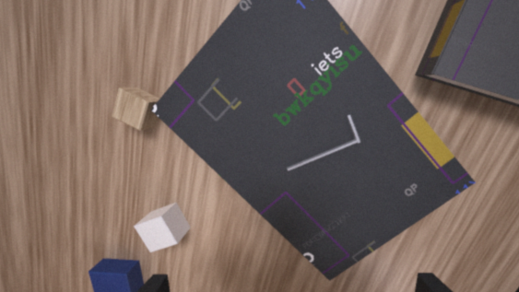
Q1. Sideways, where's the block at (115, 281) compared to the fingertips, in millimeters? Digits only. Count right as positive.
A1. -174

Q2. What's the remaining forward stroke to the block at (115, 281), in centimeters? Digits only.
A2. 13.4

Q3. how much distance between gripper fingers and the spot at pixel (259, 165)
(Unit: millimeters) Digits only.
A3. 121

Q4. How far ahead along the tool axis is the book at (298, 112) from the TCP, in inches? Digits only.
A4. 4.4

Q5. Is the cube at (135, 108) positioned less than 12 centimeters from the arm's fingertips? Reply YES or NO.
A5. NO

